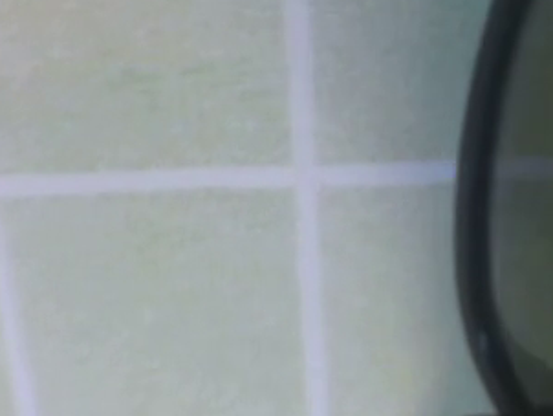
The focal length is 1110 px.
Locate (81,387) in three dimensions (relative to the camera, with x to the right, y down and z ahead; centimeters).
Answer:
(-2.9, 2.6, 16.0)

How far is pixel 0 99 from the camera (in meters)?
0.149

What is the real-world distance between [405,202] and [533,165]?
0.054ft

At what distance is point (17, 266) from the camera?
0.155 metres

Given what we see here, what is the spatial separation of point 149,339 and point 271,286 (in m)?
0.019

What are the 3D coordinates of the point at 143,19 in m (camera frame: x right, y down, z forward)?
(-0.017, -0.024, 0.144)

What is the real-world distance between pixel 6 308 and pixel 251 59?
0.050 meters

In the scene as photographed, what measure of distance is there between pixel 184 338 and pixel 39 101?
0.039 m

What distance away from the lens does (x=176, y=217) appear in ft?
0.505

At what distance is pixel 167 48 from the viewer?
5.72 inches

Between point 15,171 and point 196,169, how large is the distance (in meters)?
0.025

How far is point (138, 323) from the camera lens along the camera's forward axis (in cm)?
15.8

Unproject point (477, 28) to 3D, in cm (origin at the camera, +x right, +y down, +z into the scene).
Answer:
(2.4, -2.2, 14.4)

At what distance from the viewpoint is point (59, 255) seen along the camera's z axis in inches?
6.11

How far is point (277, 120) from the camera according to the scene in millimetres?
150

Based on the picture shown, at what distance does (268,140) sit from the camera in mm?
151

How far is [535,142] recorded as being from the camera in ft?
0.483
